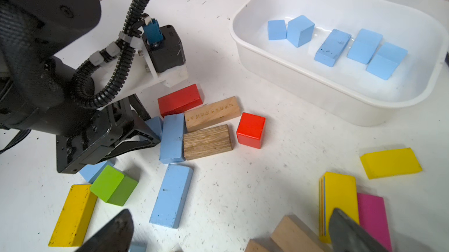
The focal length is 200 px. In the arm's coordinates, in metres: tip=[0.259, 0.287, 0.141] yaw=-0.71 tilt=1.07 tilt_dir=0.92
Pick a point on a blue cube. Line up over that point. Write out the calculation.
Blue cube: at (388, 57)
Spot straight below the gripper: (244, 236)
Error right in the image ≈ 0.196 m
Error up in the image ≈ 0.185 m
Image right, in the arm's axes = (cos(yaw), sin(yaw)) = (cos(-0.71), sin(-0.71)) = (0.758, -0.652)
Image up, in the arm's axes = (-sin(yaw), cos(yaw)) = (0.652, 0.758)
Move = error right × image right + error up × image up = 0.196 × (0.758, -0.652) + 0.185 × (0.652, 0.758) = (0.269, 0.012) m
Target = tip + move = (0.259, 0.287) + (0.269, 0.012) = (0.528, 0.299) m
Distance to move = √(0.269² + 0.012²) = 0.269 m
Lined up already (within 0.02 m)? 0.269 ≥ 0.02, so no
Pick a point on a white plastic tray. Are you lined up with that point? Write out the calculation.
White plastic tray: at (363, 98)
Spot straight below the gripper: (244, 236)
Error right in the image ≈ 0.124 m
Error up in the image ≈ 0.105 m
Image right, in the arm's axes = (cos(yaw), sin(yaw)) = (cos(-0.71), sin(-0.71)) = (0.758, -0.652)
Image up, in the arm's axes = (-sin(yaw), cos(yaw)) = (0.652, 0.758)
Move = error right × image right + error up × image up = 0.124 × (0.758, -0.652) + 0.105 × (0.652, 0.758) = (0.162, -0.001) m
Target = tip + move = (0.259, 0.287) + (0.162, -0.001) = (0.421, 0.286) m
Distance to move = √(0.162² + (-0.001)²) = 0.162 m
Lined up (within 0.02 m)? 0.162 ≥ 0.02, so no
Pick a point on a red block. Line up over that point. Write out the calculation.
Red block: at (185, 98)
Spot straight below the gripper: (244, 236)
Error right in the image ≈ -0.080 m
Error up in the image ≈ 0.158 m
Image right, in the arm's axes = (cos(yaw), sin(yaw)) = (cos(-0.71), sin(-0.71)) = (0.758, -0.652)
Image up, in the arm's axes = (-sin(yaw), cos(yaw)) = (0.652, 0.758)
Move = error right × image right + error up × image up = -0.080 × (0.758, -0.652) + 0.158 × (0.652, 0.758) = (0.042, 0.172) m
Target = tip + move = (0.259, 0.287) + (0.042, 0.172) = (0.301, 0.459) m
Distance to move = √(0.042² + 0.172²) = 0.177 m
Lined up already (within 0.02 m)? 0.177 ≥ 0.02, so no
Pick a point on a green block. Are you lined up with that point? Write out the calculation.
Green block: at (113, 185)
Spot straight below the gripper: (244, 236)
Error right in the image ≈ -0.141 m
Error up in the image ≈ 0.042 m
Image right, in the arm's axes = (cos(yaw), sin(yaw)) = (cos(-0.71), sin(-0.71)) = (0.758, -0.652)
Image up, in the arm's axes = (-sin(yaw), cos(yaw)) = (0.652, 0.758)
Move = error right × image right + error up × image up = -0.141 × (0.758, -0.652) + 0.042 × (0.652, 0.758) = (-0.079, 0.124) m
Target = tip + move = (0.259, 0.287) + (-0.079, 0.124) = (0.180, 0.411) m
Distance to move = √((-0.079)² + 0.124²) = 0.147 m
Lined up (within 0.02 m)? 0.147 ≥ 0.02, so no
